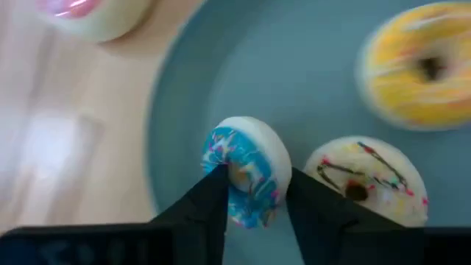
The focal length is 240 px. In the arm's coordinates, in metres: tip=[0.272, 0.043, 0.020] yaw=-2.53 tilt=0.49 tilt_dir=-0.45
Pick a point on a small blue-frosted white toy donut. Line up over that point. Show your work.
Small blue-frosted white toy donut: at (246, 173)
Spot straight below the gripper: (259, 175)
Error right in the image ≈ 0.000 m
Error up in the image ≈ 0.003 m
Image right, in the arm's axes = (cos(yaw), sin(yaw)) = (cos(-2.53), sin(-2.53)) = (-0.819, -0.574)
Image up, in the arm's axes = (-sin(yaw), cos(yaw)) = (0.574, -0.819)
Move = error right · image right + error up · image up = 0.000 · (-0.819, -0.574) + 0.003 · (0.574, -0.819) = (0.002, -0.002) m
Target = tip + move = (0.272, 0.043) + (0.002, -0.002) = (0.274, 0.041) m
Length of the move = √(0.002² + (-0.002)²) = 0.003 m
Lined up already (within 0.02 m)? 0.003 < 0.02, so yes
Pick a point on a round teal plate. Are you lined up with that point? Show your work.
Round teal plate: at (295, 87)
Spot straight below the gripper: (259, 175)
Error right in the image ≈ 0.017 m
Error up in the image ≈ 0.045 m
Image right, in the arm's axes = (cos(yaw), sin(yaw)) = (cos(-2.53), sin(-2.53)) = (-0.819, -0.574)
Image up, in the arm's axes = (-sin(yaw), cos(yaw)) = (0.574, -0.819)
Move = error right · image right + error up · image up = 0.017 · (-0.819, -0.574) + 0.045 · (0.574, -0.819) = (0.012, -0.047) m
Target = tip + move = (0.272, 0.043) + (0.012, -0.047) = (0.284, -0.004) m
Length of the move = √(0.012² + (-0.047)²) = 0.049 m
Lined up (within 0.02 m)? 0.049 ≥ 0.02, so no
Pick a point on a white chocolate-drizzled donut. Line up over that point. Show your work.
White chocolate-drizzled donut: at (368, 180)
Spot straight below the gripper: (259, 175)
Error right in the image ≈ 0.044 m
Error up in the image ≈ 0.000 m
Image right, in the arm's axes = (cos(yaw), sin(yaw)) = (cos(-2.53), sin(-2.53)) = (-0.819, -0.574)
Image up, in the arm's axes = (-sin(yaw), cos(yaw)) = (0.574, -0.819)
Move = error right · image right + error up · image up = 0.044 · (-0.819, -0.574) + 0.000 · (0.574, -0.819) = (-0.036, -0.025) m
Target = tip + move = (0.272, 0.043) + (-0.036, -0.025) = (0.236, 0.018) m
Length of the move = √((-0.036)² + (-0.025)²) = 0.044 m
Lined up already (within 0.02 m)? 0.044 ≥ 0.02, so no
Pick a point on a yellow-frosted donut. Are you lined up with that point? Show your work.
Yellow-frosted donut: at (419, 70)
Spot straight below the gripper: (259, 175)
Error right in the image ≈ 0.066 m
Error up in the image ≈ 0.043 m
Image right, in the arm's axes = (cos(yaw), sin(yaw)) = (cos(-2.53), sin(-2.53)) = (-0.819, -0.574)
Image up, in the arm's axes = (-sin(yaw), cos(yaw)) = (0.574, -0.819)
Move = error right · image right + error up · image up = 0.066 · (-0.819, -0.574) + 0.043 · (0.574, -0.819) = (-0.029, -0.073) m
Target = tip + move = (0.272, 0.043) + (-0.029, -0.073) = (0.243, -0.030) m
Length of the move = √((-0.029)² + (-0.073)²) = 0.079 m
Lined up (within 0.02 m)? 0.079 ≥ 0.02, so no
